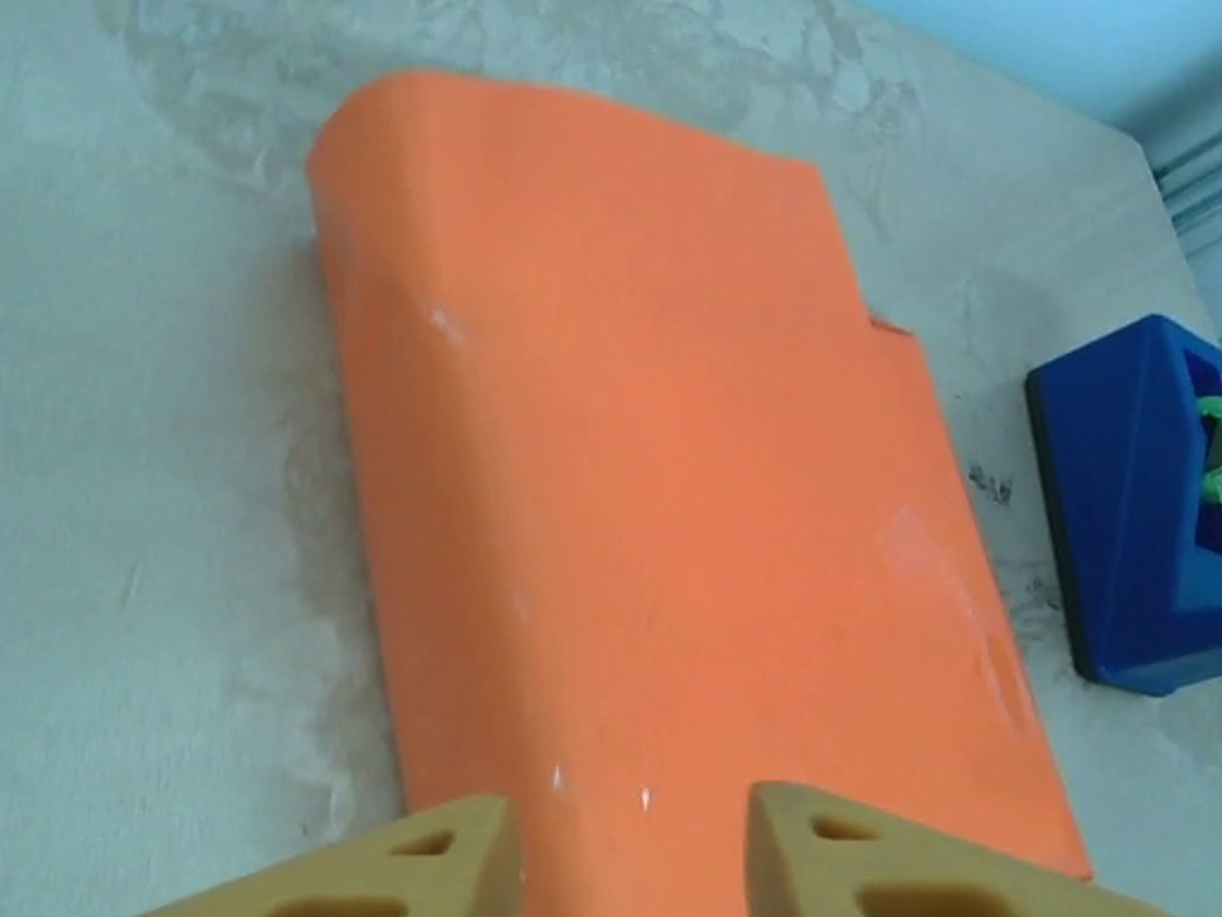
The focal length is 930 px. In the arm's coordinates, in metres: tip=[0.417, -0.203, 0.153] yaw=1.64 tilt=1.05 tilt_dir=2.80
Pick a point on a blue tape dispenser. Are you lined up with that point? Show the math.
Blue tape dispenser: at (1153, 507)
Going straight down, the gripper lands at: (258, 887)
Offset right in the picture ≈ 0.320 m
Offset up in the picture ≈ 0.155 m
Picture right, in the arm's axes = (cos(yaw), sin(yaw)) = (cos(1.64), sin(1.64)) = (-0.069, 0.998)
Picture up, in the arm's axes = (-sin(yaw), cos(yaw)) = (-0.998, -0.069)
Move = offset right × picture right + offset up × picture up = 0.320 × (-0.069, 0.998) + 0.155 × (-0.998, -0.069) = (-0.177, 0.309) m
Target = tip + move = (0.417, -0.203) + (-0.177, 0.309) = (0.240, 0.106) m
Distance to move = √((-0.177)² + 0.309²) = 0.356 m
Lined up (within 0.02 m)? 0.356 ≥ 0.02, so no
